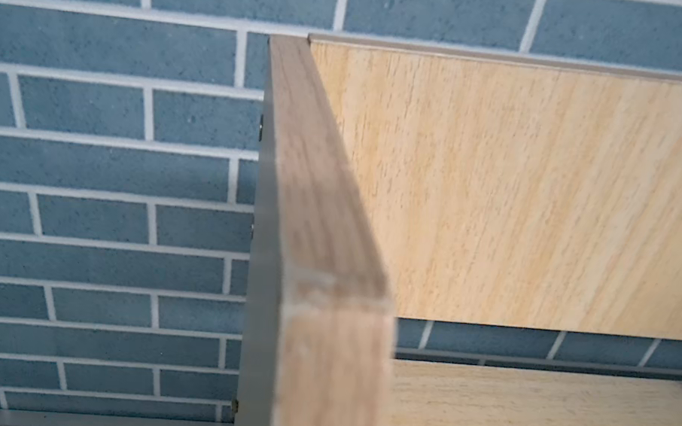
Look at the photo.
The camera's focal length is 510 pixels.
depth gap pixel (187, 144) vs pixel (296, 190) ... 29.7 cm
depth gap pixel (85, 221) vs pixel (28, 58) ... 5.4 cm
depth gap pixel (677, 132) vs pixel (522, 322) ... 6.4 cm
